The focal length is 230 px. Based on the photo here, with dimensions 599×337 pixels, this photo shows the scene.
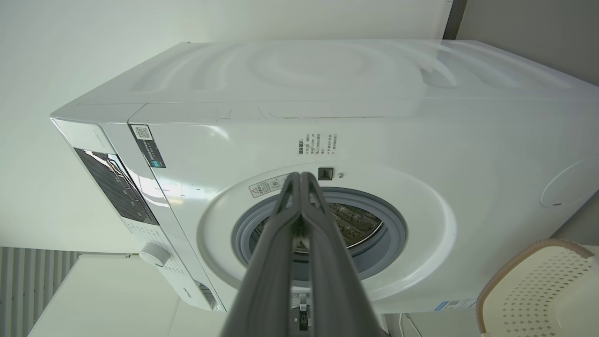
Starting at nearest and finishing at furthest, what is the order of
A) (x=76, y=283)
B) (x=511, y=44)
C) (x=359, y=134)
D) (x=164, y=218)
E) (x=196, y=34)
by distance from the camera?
(x=359, y=134) < (x=164, y=218) < (x=511, y=44) < (x=196, y=34) < (x=76, y=283)

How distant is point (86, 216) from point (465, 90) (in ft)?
5.343

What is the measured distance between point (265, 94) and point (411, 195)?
277mm

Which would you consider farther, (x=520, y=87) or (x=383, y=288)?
(x=383, y=288)

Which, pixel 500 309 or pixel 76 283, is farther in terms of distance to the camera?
pixel 76 283

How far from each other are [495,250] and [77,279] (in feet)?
6.524

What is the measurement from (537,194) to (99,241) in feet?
6.026

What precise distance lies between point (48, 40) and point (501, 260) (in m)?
1.375

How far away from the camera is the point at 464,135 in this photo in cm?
27.8

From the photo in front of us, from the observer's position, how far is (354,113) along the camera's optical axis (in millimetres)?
273

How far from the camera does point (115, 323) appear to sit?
3.746ft

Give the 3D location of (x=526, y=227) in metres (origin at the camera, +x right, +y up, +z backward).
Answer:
(0.411, -0.112, -0.396)

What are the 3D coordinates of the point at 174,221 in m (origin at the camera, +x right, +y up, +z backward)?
(-0.209, -0.095, -0.386)

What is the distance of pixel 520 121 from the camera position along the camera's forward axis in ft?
0.881

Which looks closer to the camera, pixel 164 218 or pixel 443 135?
pixel 443 135

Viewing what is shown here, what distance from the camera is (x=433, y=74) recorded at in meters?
0.393

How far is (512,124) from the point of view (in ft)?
0.886

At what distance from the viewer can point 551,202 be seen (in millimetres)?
357

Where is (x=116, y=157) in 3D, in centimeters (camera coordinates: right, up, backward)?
(-24.5, 1.0, -30.6)

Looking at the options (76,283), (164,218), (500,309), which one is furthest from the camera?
(76,283)

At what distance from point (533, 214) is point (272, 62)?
1.791 feet

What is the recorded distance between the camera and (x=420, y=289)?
0.542 m

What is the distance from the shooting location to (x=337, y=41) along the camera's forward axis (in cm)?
66.0
